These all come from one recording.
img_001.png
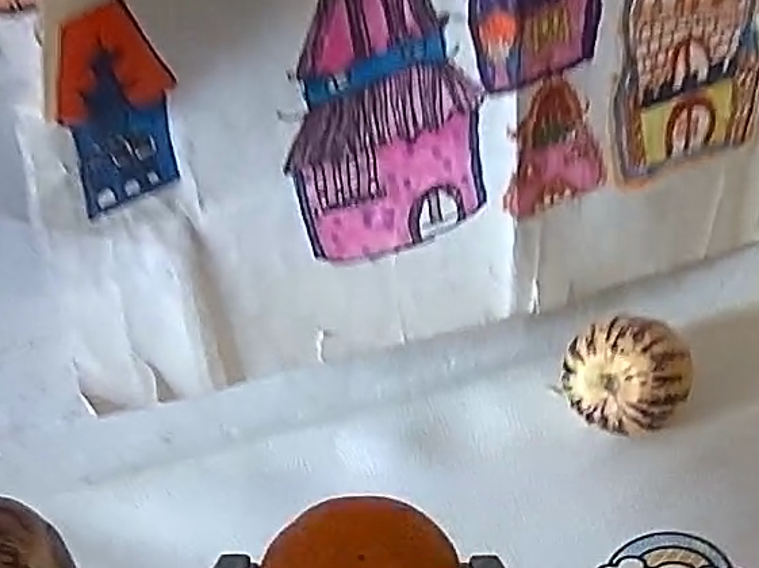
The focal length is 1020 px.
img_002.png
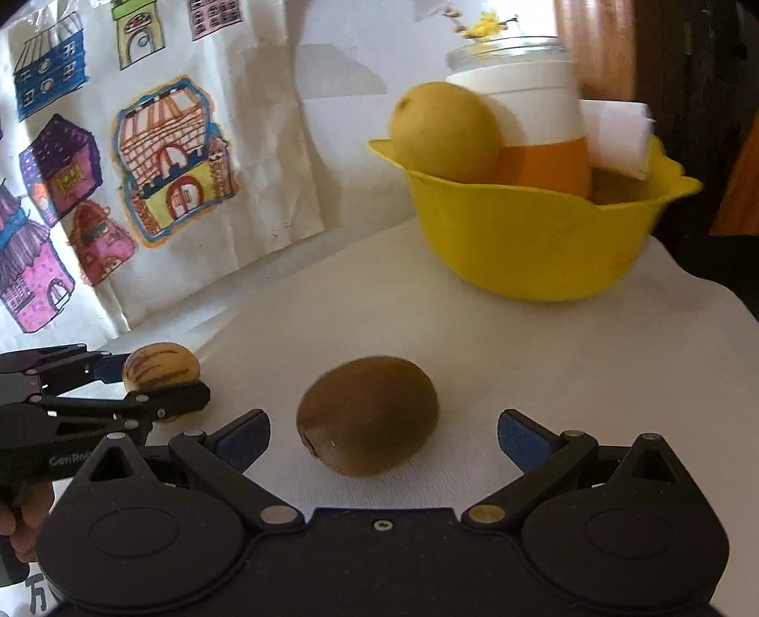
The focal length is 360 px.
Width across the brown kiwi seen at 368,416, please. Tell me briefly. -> Probably around 2.5 inches.
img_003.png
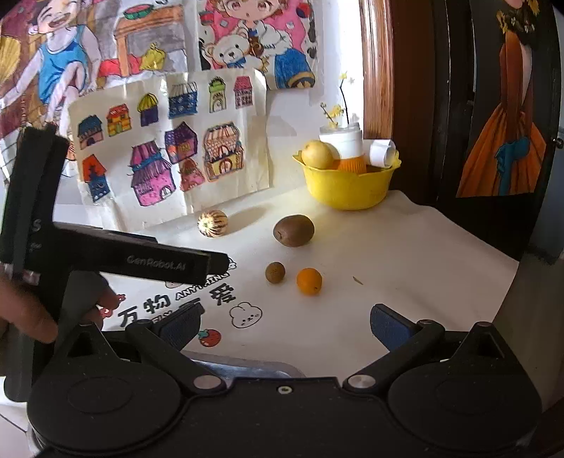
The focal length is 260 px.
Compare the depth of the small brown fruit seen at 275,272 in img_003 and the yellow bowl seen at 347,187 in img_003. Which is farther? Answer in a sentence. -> I'd go with the yellow bowl.
